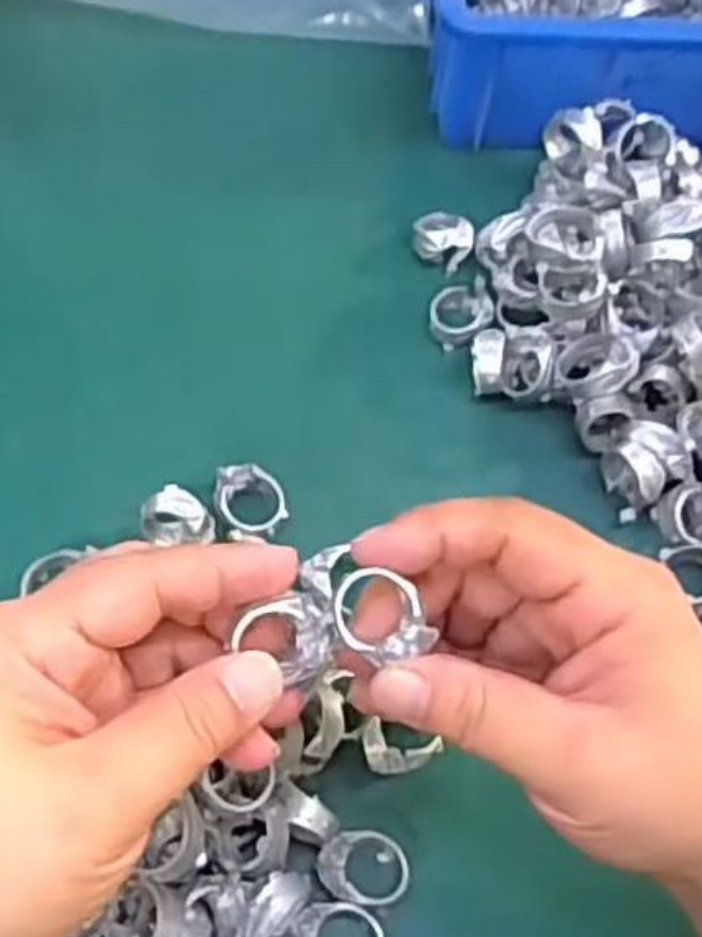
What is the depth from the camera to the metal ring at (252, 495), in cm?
38.6
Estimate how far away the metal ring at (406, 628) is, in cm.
26.4
